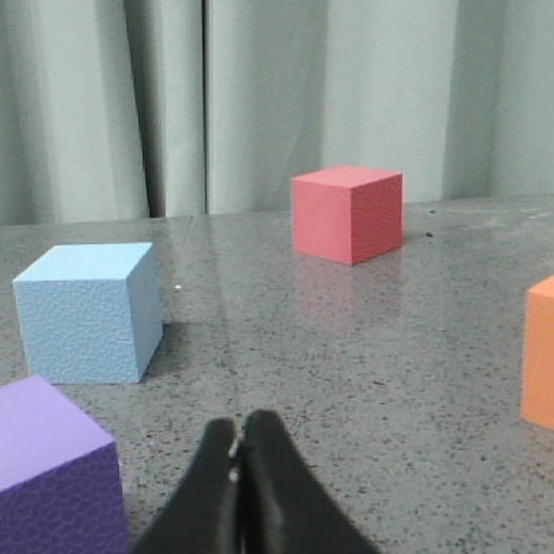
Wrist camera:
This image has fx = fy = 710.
Given a 0.04 m finger opening, is the pebbled blue block seen at (90, 311) too wide? Return a boolean.
true
To get to the purple cube seen at (2, 518), which way along the depth axis does the pebbled blue block seen at (90, 311) move, closer to the camera or farther from it?
closer
Does the pebbled blue block seen at (90, 311) need to move down or up in the image so that it reaches the purple cube seen at (2, 518)?
down
